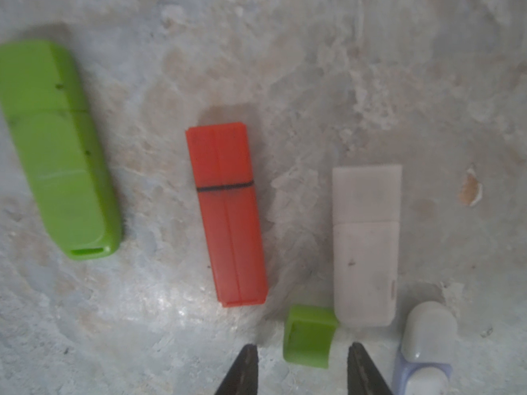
* **the red drive at (226, 213) max extent:** 55 mm.
* **the red drive at (226, 213) width (real):** 17 mm.
* **breadth of the green cap at (309, 336):** 17 mm.
* **the broad white drive at (365, 245) camera distance:** 87 mm.
* **distance from camera to the blue-white drive at (425, 363):** 99 mm.
